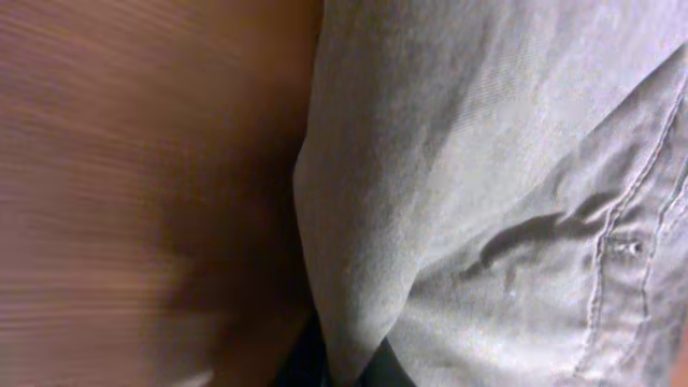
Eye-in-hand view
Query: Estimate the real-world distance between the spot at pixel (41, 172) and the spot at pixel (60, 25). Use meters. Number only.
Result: 0.030
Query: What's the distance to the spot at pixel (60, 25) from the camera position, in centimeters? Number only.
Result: 6.8
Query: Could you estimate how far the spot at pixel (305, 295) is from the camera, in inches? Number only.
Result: 4.1
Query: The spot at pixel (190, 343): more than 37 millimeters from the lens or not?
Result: yep
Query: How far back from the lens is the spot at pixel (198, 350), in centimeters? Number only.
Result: 9.2
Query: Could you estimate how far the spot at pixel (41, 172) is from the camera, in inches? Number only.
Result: 2.7
